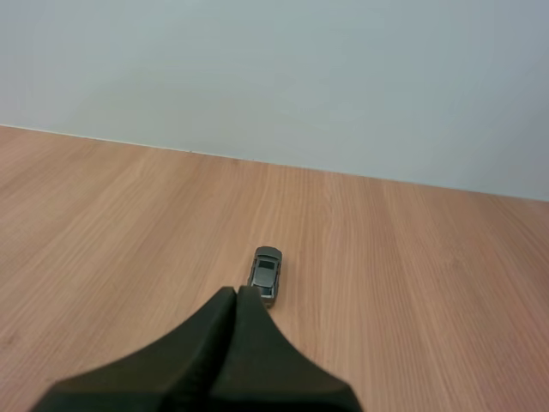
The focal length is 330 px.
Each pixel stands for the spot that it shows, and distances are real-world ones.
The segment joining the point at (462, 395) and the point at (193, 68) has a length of 43.9 cm.
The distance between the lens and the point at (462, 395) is 23.6 cm.
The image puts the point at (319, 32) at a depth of 38.2 cm.
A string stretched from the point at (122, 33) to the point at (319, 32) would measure 24.4 cm.
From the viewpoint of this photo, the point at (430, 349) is 26.3 cm away.
